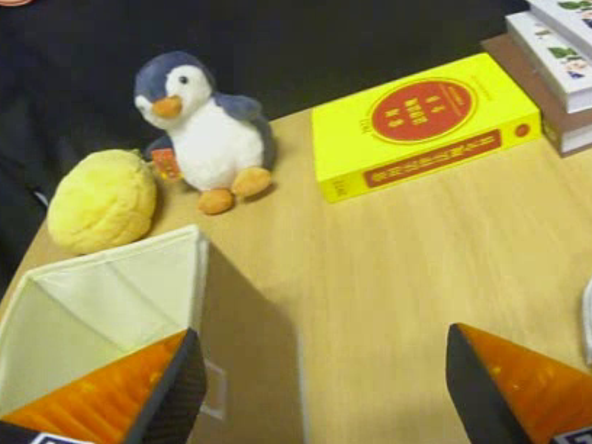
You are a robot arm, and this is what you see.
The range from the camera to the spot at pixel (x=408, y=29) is 684 mm.
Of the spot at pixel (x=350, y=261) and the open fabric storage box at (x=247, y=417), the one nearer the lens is the open fabric storage box at (x=247, y=417).
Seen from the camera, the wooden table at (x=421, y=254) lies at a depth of 440 mm.
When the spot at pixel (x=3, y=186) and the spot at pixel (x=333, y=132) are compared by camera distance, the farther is the spot at pixel (x=3, y=186).
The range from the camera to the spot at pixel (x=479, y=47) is 691 mm.
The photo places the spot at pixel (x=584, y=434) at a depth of 75 mm.
